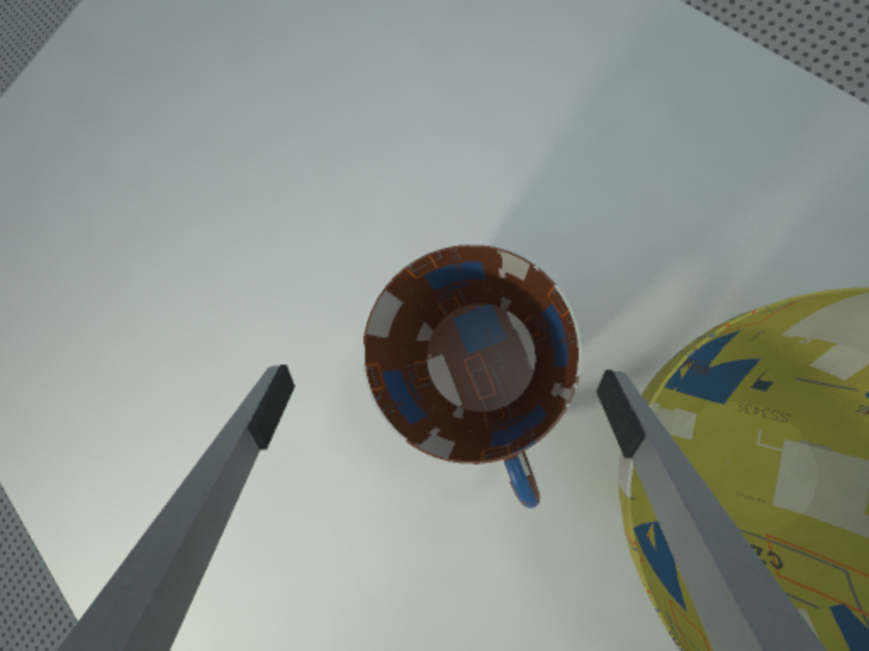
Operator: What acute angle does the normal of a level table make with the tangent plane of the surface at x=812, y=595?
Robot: approx. 45°
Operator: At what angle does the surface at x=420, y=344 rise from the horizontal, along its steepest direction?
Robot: approx. 82°
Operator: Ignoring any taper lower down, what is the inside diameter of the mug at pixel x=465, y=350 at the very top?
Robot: approx. 3.6 in
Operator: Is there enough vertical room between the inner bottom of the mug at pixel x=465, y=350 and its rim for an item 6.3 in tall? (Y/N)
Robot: N
